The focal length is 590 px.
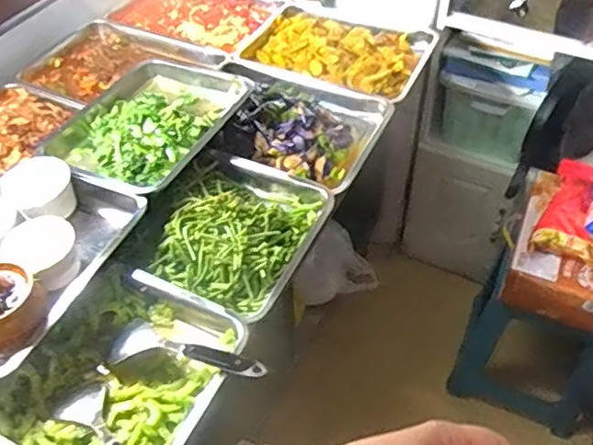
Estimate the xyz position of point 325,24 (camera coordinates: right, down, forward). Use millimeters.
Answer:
(64, -444, 1327)

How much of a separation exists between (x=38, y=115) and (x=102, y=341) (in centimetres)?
50.8

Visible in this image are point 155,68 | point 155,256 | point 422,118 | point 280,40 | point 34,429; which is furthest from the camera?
point 422,118

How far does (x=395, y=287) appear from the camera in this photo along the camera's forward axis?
1.87 m

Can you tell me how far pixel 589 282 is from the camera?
3.904 feet

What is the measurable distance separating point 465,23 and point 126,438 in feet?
3.73

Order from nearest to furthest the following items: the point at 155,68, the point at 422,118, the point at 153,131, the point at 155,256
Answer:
the point at 155,256 → the point at 153,131 → the point at 155,68 → the point at 422,118

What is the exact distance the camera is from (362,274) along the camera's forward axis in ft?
5.21

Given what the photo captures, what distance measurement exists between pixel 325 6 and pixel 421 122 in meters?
0.39

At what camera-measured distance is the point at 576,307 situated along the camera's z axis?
3.910ft

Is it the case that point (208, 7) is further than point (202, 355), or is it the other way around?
point (208, 7)

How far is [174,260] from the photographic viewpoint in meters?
0.89

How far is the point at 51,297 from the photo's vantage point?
823mm

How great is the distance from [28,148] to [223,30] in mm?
556

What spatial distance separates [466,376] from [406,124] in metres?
0.67

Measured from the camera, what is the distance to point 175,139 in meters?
1.02

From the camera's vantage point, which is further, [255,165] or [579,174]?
[579,174]

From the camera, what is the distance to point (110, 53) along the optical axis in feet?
4.37

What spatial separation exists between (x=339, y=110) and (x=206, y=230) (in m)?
0.42

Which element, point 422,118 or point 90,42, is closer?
point 90,42

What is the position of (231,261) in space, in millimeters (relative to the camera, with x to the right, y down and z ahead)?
(-95, 57, 866)

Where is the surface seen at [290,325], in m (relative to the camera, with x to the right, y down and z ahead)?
(-0.015, 0.245, 1.414)

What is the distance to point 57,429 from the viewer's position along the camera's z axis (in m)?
0.73
